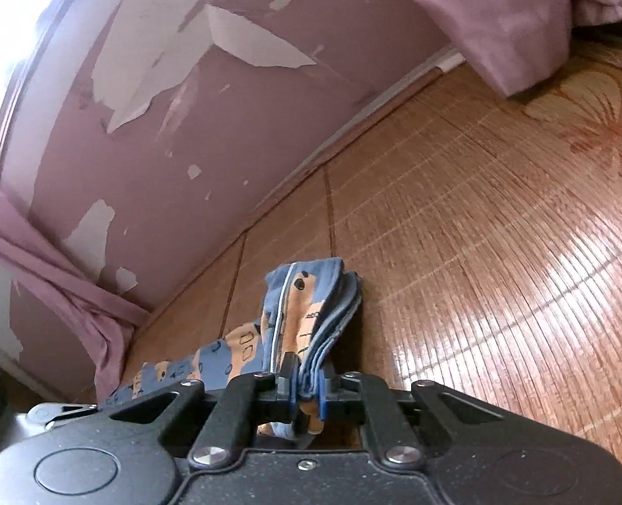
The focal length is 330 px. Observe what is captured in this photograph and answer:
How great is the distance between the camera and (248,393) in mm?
86

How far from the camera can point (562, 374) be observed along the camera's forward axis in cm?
9.5

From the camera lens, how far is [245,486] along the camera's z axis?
0.046 m

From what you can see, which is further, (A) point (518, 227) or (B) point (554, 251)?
(A) point (518, 227)

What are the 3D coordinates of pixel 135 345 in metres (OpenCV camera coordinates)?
(-0.399, 0.204, 0.650)

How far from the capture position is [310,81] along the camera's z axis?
461 mm

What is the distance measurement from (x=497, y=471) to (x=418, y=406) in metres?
0.036

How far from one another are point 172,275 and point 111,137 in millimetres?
331

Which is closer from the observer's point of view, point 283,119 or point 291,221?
point 291,221

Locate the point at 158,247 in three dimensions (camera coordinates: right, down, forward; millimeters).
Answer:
(-324, -16, 651)

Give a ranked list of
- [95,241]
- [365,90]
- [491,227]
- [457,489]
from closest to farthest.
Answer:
[457,489], [491,227], [365,90], [95,241]

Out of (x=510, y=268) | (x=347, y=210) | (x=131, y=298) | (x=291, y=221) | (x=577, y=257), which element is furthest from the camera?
(x=131, y=298)

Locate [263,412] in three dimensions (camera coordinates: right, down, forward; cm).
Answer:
(-1.4, 4.8, 9.0)

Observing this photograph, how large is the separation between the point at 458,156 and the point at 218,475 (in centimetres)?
26.1

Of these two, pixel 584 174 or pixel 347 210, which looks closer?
pixel 584 174

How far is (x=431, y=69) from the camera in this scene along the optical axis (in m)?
0.385

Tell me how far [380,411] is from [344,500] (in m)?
0.032

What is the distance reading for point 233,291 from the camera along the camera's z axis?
406 mm

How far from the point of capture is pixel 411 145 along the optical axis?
0.305m

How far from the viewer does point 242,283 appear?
0.394 m

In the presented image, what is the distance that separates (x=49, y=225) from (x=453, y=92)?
33.73 inches

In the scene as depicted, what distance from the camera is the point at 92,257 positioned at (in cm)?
67.2

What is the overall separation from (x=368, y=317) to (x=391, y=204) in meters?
0.108
